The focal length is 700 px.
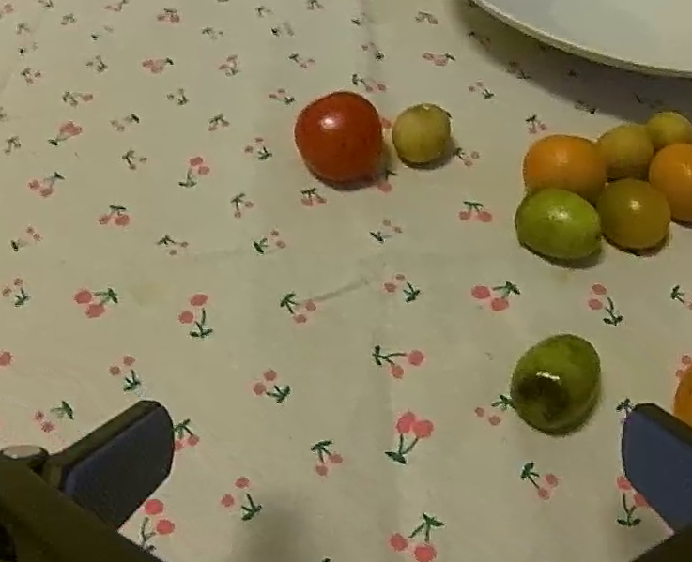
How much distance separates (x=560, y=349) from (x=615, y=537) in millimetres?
65

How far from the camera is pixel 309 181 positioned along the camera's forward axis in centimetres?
30.2

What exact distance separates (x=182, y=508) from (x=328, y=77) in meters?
0.226

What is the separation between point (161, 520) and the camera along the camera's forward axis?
20.6cm

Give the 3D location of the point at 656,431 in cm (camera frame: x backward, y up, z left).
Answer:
(-11.9, -2.9, -5.7)

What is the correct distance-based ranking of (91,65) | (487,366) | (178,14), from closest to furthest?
(487,366)
(91,65)
(178,14)

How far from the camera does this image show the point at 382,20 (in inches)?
15.07

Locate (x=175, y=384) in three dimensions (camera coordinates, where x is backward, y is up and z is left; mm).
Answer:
(-238, -36, 60)

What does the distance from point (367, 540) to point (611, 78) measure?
28.7 centimetres

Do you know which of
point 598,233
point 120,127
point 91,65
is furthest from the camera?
point 91,65

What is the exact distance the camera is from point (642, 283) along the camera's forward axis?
0.870ft

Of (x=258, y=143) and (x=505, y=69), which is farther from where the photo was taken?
(x=505, y=69)

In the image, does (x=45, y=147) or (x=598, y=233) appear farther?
(x=45, y=147)

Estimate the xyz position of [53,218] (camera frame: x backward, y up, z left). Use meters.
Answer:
(-0.287, 0.026, 0.128)

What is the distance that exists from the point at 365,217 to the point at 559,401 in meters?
0.113

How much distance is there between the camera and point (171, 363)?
0.798ft

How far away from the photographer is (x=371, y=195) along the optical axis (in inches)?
11.73

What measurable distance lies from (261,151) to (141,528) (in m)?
0.174

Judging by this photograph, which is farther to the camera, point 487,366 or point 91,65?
point 91,65

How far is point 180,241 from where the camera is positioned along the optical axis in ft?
0.914

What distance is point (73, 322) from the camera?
0.254 m

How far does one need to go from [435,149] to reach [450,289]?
7.3cm

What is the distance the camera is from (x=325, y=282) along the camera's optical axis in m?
0.264
